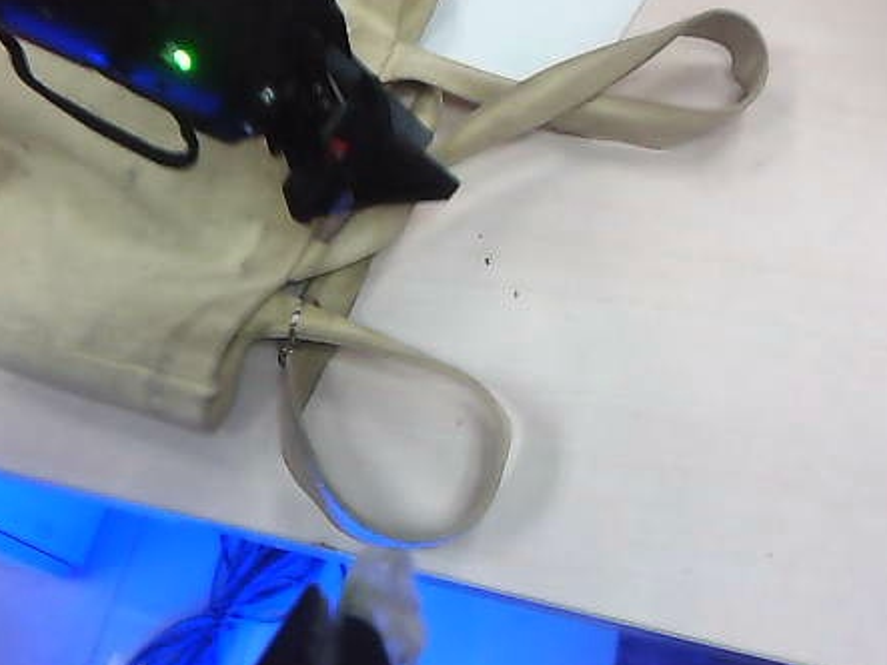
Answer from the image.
Measured sideways from the fingers, the position of the strap at column 291, row 321 is 5.6 cm left.
The distance from the camera to the strap at column 291, row 321 is 42.9 cm.
